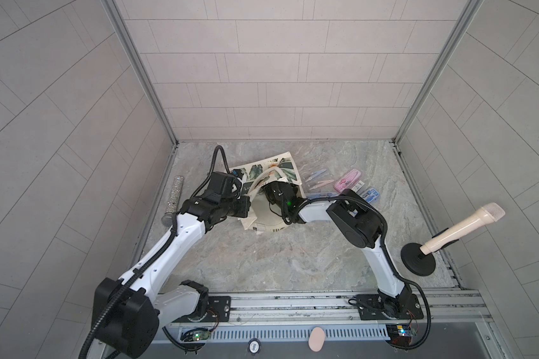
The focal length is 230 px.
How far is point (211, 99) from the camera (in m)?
1.07
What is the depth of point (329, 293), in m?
0.77
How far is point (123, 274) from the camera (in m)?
0.41
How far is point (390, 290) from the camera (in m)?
0.62
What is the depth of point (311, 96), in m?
1.05
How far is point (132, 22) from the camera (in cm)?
82.2
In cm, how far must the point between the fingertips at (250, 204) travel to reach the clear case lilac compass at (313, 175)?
37.2
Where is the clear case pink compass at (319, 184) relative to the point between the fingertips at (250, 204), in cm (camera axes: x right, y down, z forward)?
28.0, -4.8, 22.6
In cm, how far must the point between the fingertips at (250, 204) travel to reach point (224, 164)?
18.4
